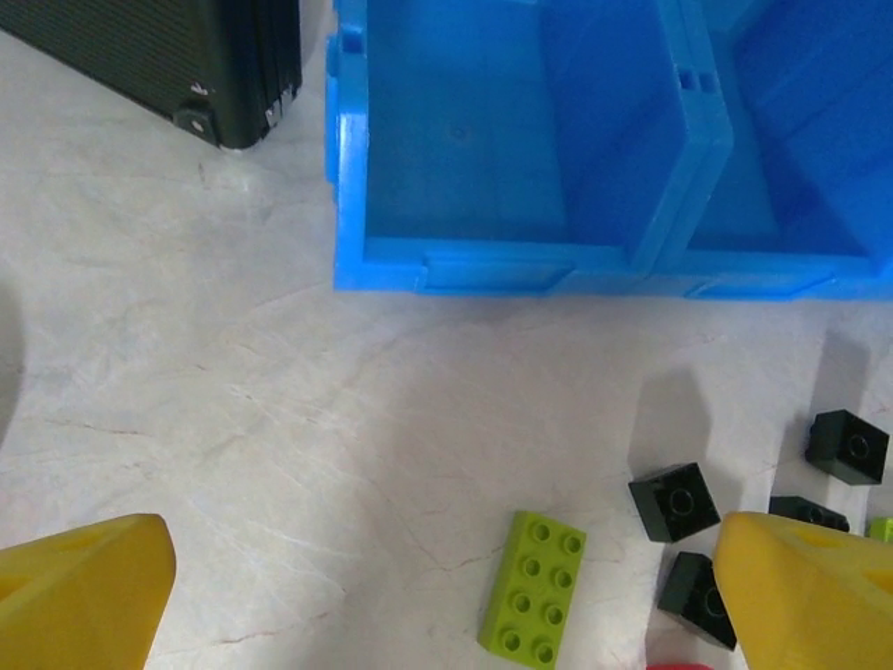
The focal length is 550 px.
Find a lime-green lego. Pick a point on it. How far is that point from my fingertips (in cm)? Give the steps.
Where the fingertips would meet: pixel (443, 544), depth ≈ 9.3 cm
Lime-green lego: pixel (530, 581), depth ≈ 24.9 cm
Forward = object depth - fingertip depth = 24.9 - 9.3 = 15.6 cm
Right of the fingertips ≈ 4.1 cm
Down from the fingertips ≈ 7.6 cm
Straight-line distance = √(forward² + right² + down²) = √(15.6² + 4.1² + 7.6²) = 17.8 cm
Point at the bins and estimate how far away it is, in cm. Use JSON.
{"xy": [468, 140], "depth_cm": 33.1}
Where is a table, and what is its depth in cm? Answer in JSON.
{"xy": [447, 602], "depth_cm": 25.7}
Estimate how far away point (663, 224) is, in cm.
24.9
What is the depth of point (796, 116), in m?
0.350
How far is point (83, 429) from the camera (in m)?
0.246
